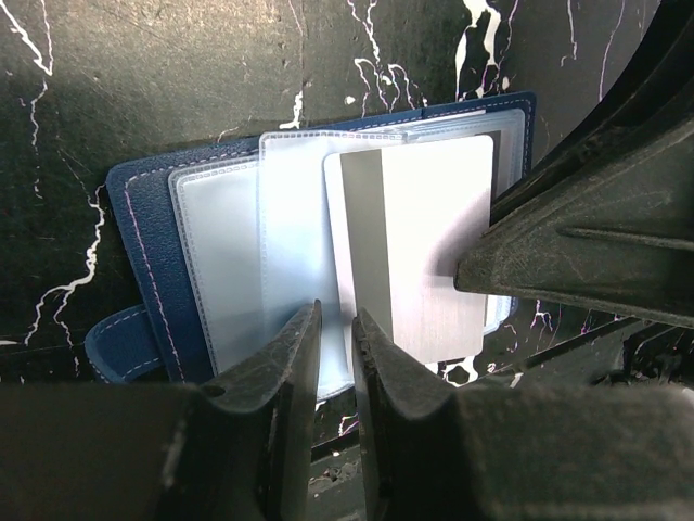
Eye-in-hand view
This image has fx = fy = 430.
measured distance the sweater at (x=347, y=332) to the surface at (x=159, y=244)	sweater not found
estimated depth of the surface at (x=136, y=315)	0.122 metres
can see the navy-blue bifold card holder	Y
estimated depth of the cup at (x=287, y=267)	can't see any cup
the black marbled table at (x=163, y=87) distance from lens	0.108 metres
